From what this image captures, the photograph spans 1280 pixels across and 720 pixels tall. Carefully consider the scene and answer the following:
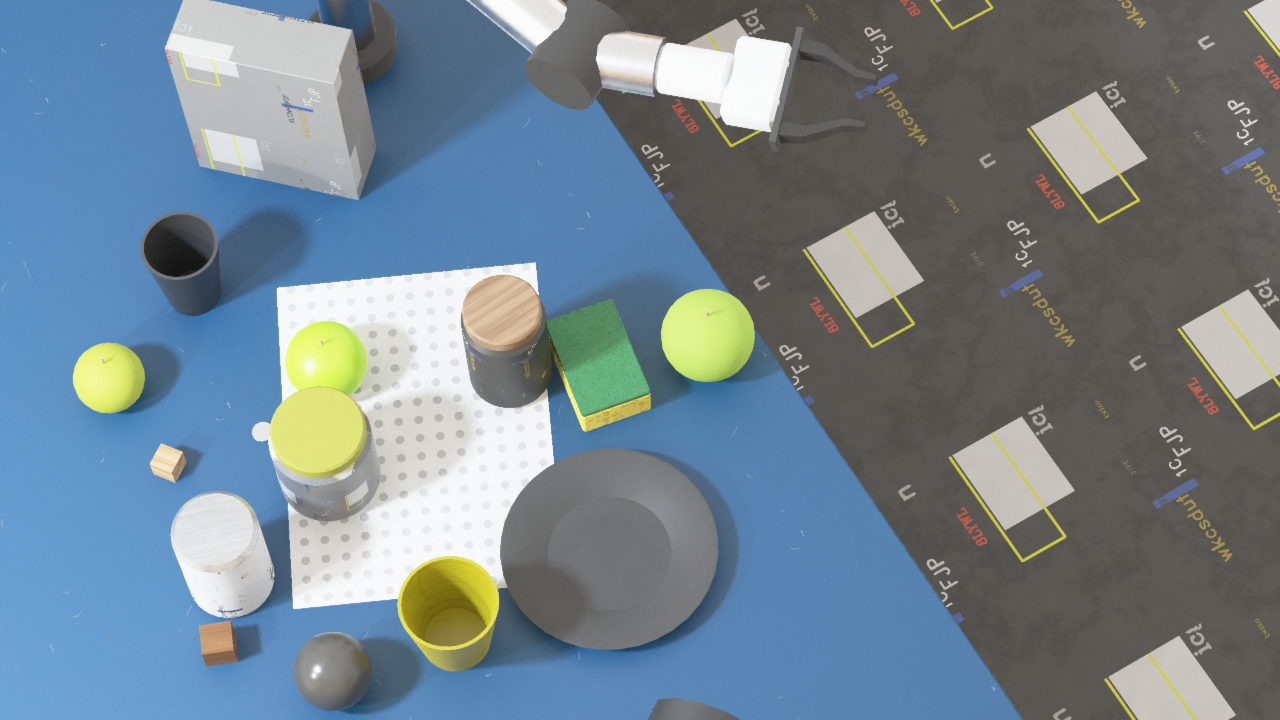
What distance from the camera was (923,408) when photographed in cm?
360.8

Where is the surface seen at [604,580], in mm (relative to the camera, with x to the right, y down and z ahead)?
(-31, 190, 2860)

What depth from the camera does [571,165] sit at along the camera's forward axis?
305.0 centimetres

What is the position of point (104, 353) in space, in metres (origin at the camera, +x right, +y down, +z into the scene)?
(-0.470, -0.006, 2.915)

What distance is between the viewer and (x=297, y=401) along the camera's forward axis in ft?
9.305

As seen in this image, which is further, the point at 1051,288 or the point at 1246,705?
the point at 1051,288

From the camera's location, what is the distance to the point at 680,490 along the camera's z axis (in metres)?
2.885

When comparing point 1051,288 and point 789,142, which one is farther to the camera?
point 1051,288

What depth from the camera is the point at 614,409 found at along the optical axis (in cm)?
290.9

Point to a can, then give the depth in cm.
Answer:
(222, 554), 276.7 cm

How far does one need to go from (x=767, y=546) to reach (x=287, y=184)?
56.8 cm

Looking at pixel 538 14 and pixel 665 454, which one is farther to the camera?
pixel 665 454

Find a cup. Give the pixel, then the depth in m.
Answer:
(450, 611), 2.852 m

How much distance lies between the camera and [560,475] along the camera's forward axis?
9.498 feet

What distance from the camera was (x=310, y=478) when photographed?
2.821m

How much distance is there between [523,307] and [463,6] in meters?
0.413

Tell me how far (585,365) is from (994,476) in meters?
0.790

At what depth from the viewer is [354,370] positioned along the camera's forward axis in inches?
114.43

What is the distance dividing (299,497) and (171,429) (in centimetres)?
15.9
